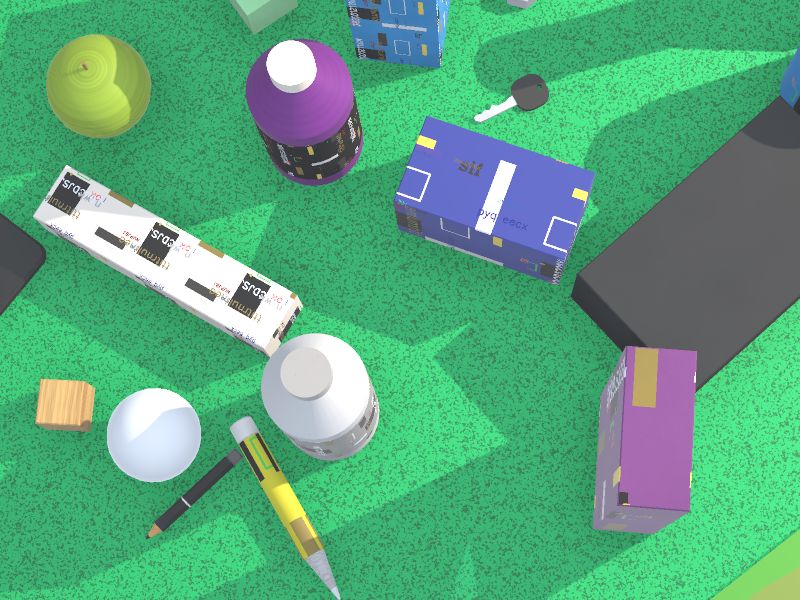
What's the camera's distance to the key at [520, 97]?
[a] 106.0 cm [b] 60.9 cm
a
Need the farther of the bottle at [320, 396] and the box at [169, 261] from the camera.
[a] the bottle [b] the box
b
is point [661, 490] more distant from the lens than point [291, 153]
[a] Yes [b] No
b
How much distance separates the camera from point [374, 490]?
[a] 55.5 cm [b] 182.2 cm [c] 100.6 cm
c
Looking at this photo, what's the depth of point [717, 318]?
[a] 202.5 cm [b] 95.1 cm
b
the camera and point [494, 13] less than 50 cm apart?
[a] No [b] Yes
a
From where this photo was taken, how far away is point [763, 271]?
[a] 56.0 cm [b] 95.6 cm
b
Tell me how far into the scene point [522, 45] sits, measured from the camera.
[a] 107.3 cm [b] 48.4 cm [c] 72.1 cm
a
